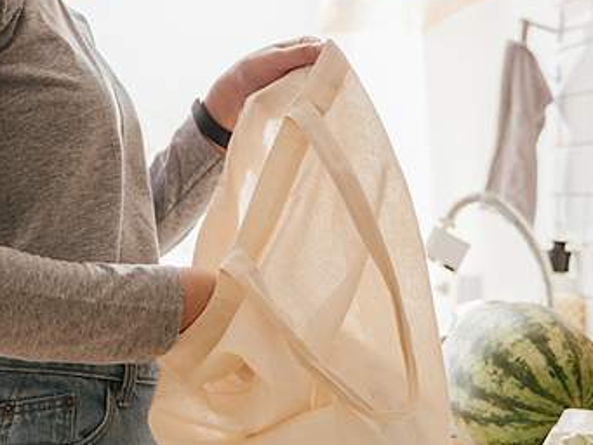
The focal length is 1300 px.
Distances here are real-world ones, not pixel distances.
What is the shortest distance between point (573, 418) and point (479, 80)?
84.0 inches

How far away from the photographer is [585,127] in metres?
2.21

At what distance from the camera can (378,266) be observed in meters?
1.08

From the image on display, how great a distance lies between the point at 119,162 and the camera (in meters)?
1.14

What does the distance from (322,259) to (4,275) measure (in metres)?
0.27

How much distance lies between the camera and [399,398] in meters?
1.09

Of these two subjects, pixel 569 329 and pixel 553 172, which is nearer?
pixel 569 329

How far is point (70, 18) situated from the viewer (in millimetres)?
1217

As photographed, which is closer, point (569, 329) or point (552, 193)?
point (569, 329)

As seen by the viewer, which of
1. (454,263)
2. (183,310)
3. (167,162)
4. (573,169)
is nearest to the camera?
(183,310)

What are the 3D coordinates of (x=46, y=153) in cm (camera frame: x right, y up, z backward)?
(-21, 6, -110)

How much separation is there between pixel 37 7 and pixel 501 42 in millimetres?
1844

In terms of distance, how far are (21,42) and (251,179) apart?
0.82 feet

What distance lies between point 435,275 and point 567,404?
165 cm

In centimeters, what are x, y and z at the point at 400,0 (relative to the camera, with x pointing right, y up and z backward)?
(21, 45, -269)

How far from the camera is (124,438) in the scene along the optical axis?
115 cm

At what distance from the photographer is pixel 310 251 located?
1.10 m

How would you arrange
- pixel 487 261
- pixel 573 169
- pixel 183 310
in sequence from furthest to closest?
pixel 487 261 → pixel 573 169 → pixel 183 310

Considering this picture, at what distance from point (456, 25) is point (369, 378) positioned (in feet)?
7.51

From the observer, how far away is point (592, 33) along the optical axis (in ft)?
7.07

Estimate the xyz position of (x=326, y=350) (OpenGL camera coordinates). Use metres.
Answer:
(0.02, -0.11, -1.08)

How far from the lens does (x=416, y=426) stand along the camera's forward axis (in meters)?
1.10

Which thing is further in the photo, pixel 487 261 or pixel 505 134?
pixel 487 261
